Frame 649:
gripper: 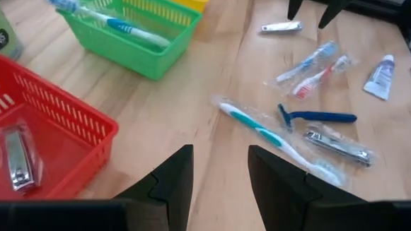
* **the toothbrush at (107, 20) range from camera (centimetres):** 29.4
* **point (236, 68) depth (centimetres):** 34.7
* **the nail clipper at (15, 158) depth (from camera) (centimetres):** 20.5
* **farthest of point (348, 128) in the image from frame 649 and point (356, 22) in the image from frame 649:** point (356, 22) in the image from frame 649
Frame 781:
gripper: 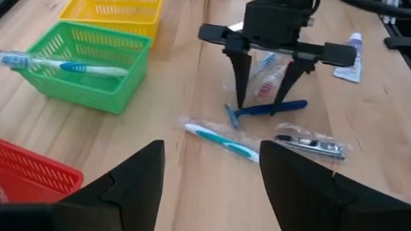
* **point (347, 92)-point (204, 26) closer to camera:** point (204, 26)
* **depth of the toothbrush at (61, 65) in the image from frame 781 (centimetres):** 33.2
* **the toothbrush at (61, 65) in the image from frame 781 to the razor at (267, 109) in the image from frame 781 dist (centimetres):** 27.9
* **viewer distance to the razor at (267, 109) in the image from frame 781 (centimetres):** 35.6
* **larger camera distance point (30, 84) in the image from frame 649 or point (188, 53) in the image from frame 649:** point (188, 53) in the image from frame 649
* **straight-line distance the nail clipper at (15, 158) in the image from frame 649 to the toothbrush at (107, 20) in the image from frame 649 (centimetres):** 19.2
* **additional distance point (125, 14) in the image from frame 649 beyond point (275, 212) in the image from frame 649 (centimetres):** 28.7
